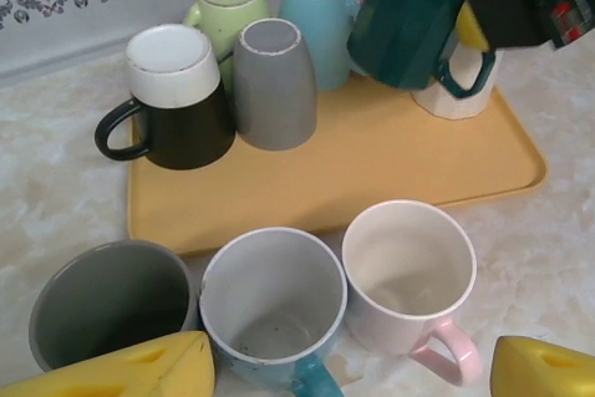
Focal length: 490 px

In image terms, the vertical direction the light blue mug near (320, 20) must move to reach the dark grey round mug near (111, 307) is down.
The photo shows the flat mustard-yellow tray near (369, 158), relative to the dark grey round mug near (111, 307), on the right.
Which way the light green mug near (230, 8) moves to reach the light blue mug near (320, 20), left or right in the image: right.
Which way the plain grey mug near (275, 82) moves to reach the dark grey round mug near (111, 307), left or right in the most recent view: left.
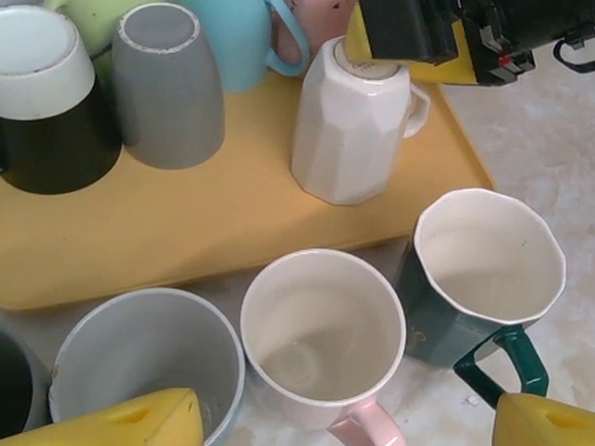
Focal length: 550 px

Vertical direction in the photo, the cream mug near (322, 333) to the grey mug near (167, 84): up.
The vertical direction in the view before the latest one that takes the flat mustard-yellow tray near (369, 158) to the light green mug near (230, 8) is up.
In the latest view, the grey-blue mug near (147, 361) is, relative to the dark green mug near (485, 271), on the left.
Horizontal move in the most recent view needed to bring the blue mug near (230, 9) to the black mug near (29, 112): left.
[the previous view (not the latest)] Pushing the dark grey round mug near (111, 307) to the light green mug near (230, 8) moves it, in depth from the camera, farther
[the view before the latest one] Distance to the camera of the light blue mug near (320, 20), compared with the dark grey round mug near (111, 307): farther.
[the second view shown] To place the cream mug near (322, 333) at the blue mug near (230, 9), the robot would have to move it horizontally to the left in the image.
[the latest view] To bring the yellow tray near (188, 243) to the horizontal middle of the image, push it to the right.
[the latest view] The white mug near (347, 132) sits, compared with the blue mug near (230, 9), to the right in the photo.
